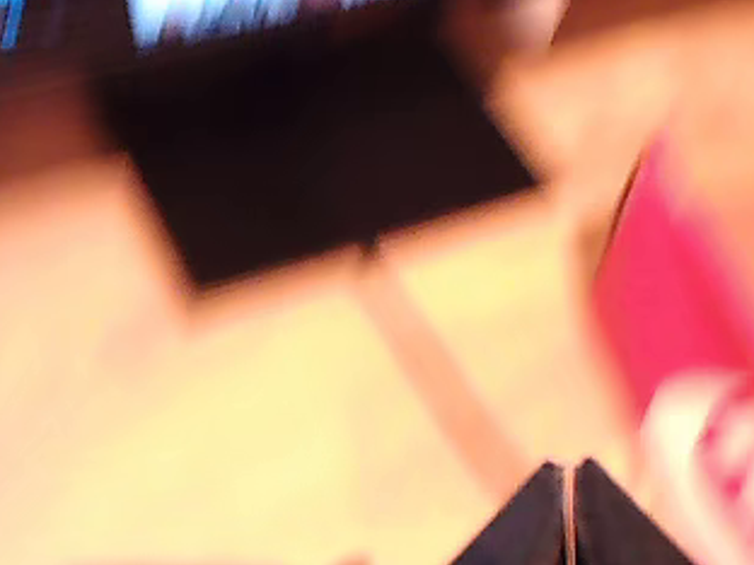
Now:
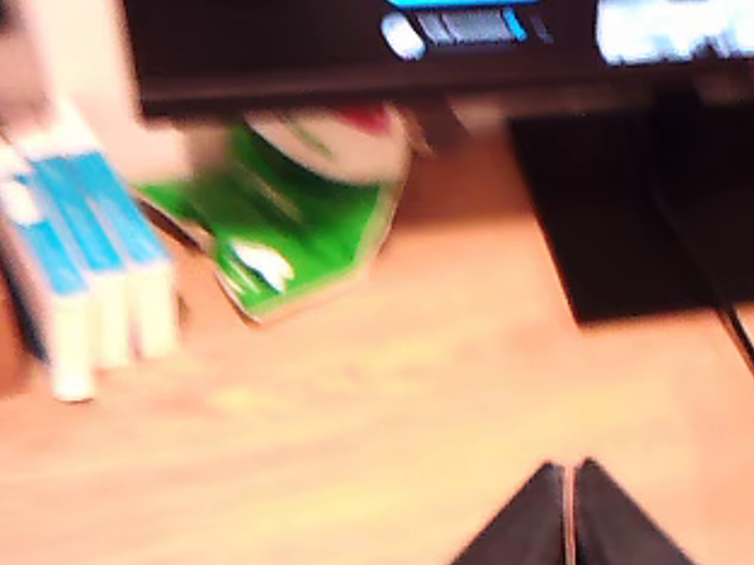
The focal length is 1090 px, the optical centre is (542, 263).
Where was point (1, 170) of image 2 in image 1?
out of view
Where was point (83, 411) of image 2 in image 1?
out of view
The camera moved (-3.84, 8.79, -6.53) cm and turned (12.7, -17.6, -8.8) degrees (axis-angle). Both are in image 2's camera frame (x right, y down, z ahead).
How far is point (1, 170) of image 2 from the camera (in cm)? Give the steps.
Same point in image 1: out of view, so can't triangulate
Depth ≈ 51.0 cm
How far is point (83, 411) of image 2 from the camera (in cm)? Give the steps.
Same point in image 1: out of view, so can't triangulate
Depth ≈ 47.2 cm
